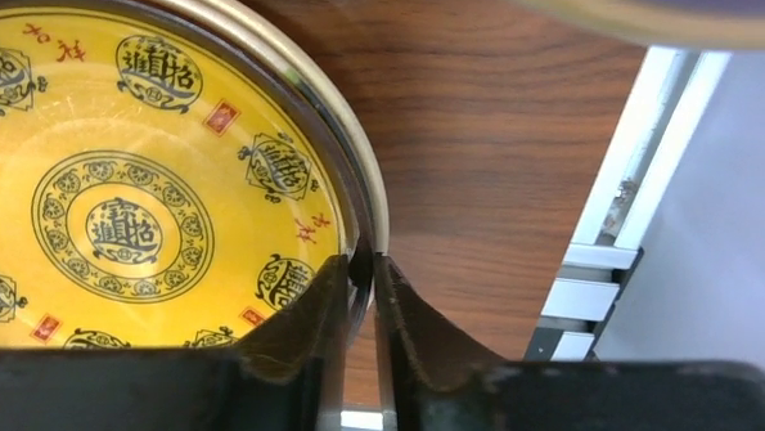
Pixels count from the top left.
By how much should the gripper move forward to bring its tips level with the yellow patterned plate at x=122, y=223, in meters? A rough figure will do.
0.01 meters.
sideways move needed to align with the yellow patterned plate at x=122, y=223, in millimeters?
Left 71 millimeters.
